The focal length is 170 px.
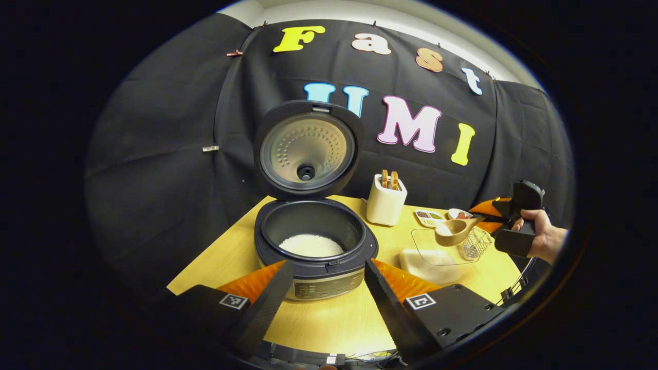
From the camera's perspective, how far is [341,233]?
15.93 inches

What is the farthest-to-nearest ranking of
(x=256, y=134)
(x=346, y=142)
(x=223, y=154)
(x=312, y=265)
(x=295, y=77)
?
(x=223, y=154) > (x=295, y=77) > (x=346, y=142) > (x=256, y=134) > (x=312, y=265)

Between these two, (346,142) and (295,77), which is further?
(295,77)

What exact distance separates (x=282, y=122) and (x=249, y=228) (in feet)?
1.36

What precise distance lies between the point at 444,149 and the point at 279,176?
0.91 meters

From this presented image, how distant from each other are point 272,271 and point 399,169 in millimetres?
857

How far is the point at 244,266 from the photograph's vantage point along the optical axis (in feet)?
1.08

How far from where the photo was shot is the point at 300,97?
738 mm

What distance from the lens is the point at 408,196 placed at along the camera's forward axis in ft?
2.88

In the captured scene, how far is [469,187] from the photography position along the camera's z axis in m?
0.82

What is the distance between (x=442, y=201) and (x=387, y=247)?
0.67 m

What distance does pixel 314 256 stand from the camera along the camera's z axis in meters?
0.35

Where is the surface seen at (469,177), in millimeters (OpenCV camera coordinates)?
(929, -84, 798)

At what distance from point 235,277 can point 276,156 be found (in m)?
0.34

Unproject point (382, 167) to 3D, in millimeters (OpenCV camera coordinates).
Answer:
(278, -123, 837)

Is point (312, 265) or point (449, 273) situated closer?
point (312, 265)

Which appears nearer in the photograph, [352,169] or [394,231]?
[352,169]

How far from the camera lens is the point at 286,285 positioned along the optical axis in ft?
0.38

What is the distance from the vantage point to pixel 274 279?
0.331ft

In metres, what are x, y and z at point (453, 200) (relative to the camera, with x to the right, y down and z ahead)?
(0.816, 0.094, 0.864)

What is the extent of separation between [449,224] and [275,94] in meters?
1.00

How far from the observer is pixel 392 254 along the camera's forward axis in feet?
1.48

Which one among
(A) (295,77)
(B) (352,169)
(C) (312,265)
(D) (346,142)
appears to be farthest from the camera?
(A) (295,77)
